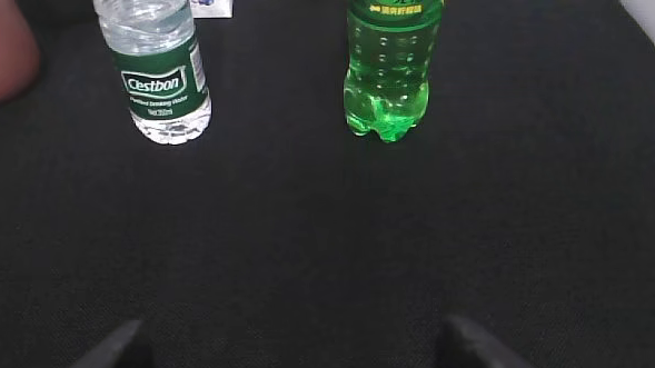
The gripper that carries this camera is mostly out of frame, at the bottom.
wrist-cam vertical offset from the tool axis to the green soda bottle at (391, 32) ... 54 mm up
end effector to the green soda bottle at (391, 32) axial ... 245 mm
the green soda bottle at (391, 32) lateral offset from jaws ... 61 mm to the right
